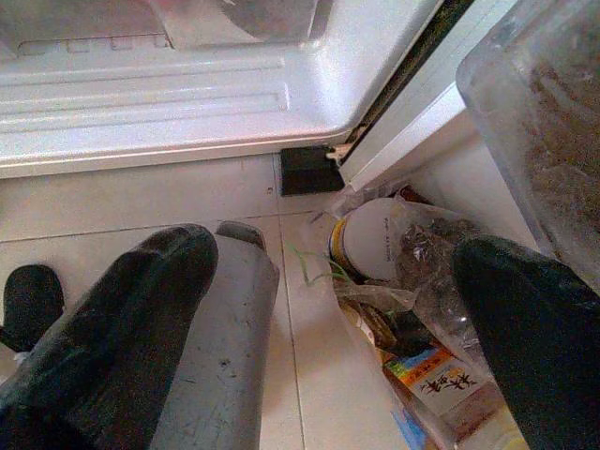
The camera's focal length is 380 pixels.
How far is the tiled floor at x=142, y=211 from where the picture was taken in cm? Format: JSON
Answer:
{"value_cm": 56.9}
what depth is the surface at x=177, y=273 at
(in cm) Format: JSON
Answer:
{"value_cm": 7.9}
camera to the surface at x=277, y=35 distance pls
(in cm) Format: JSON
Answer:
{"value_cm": 46.6}
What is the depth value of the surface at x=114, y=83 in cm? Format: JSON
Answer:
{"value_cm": 47.0}
